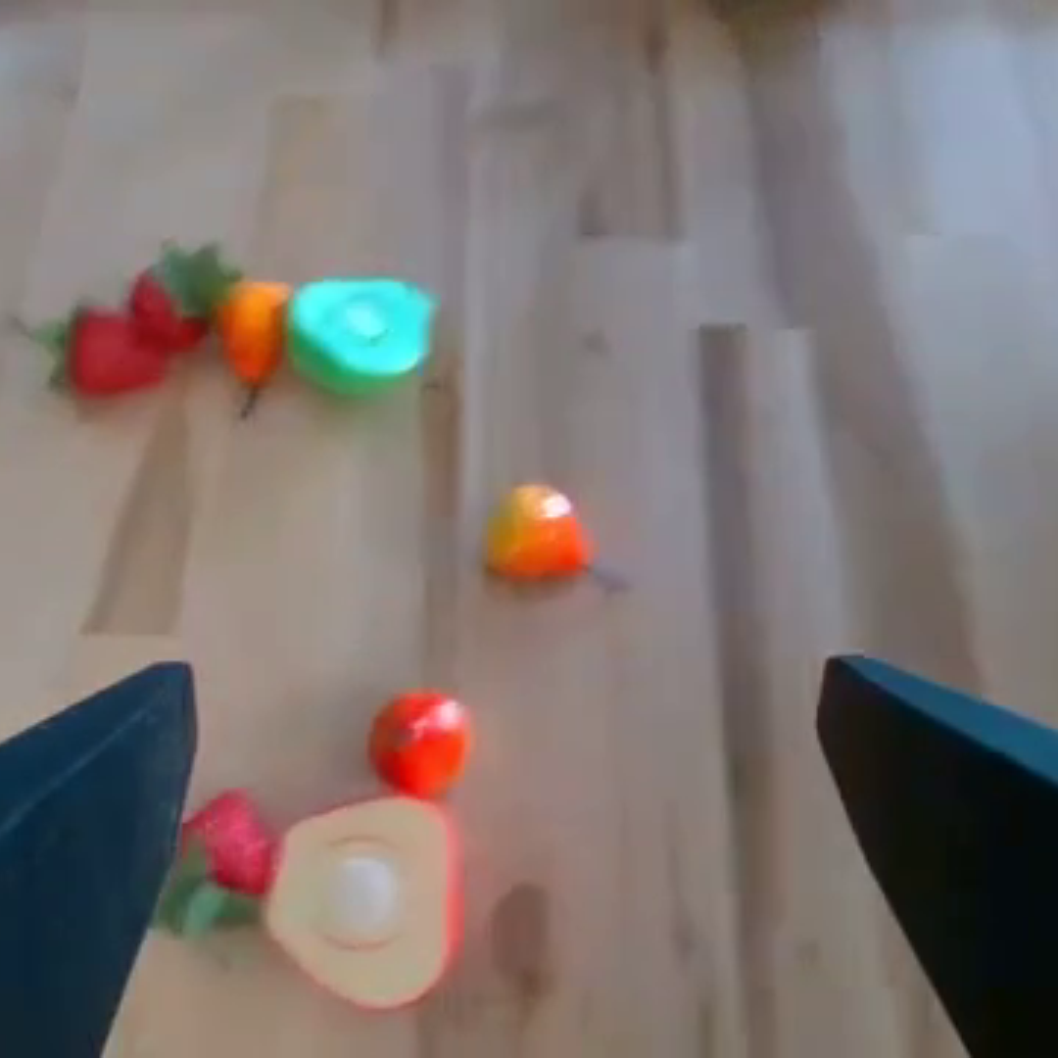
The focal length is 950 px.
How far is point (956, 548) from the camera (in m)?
0.329
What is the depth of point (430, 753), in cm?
28.1
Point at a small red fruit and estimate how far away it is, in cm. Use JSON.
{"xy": [421, 730], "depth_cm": 28.1}
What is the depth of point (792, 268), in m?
0.375
